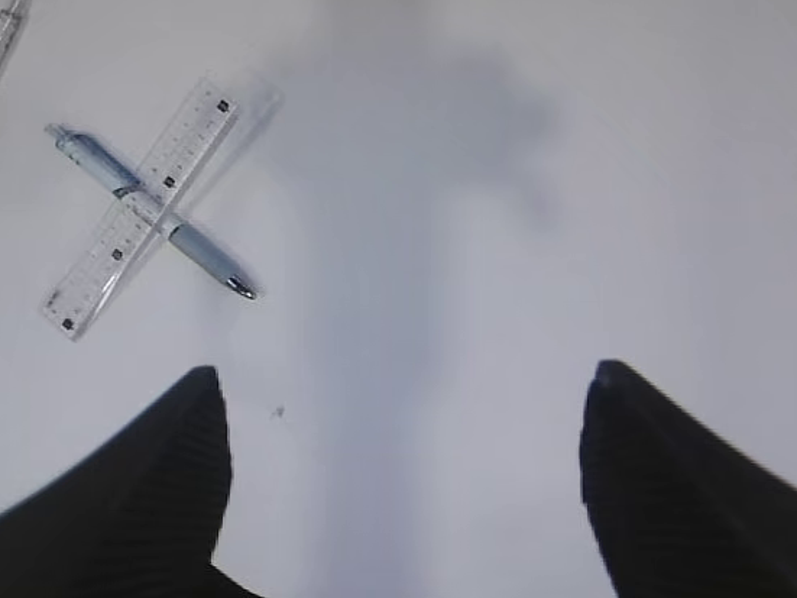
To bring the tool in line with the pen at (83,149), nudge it left.
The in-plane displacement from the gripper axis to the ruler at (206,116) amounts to 95 millimeters left and 23 millimeters down.
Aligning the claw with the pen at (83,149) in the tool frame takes 166 millimeters left and 45 millimeters down.
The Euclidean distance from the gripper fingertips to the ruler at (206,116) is 279 millimeters.
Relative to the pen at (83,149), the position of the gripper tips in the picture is lower.
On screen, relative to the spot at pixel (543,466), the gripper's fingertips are higher.
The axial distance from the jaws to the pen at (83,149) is 275 millimeters.
